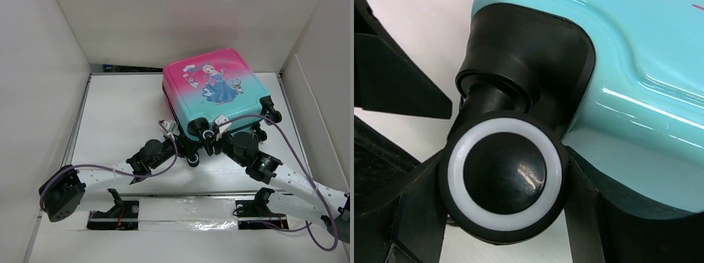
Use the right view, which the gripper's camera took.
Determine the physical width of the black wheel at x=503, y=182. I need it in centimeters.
5.2 centimeters.

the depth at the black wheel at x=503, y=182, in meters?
0.115 meters.

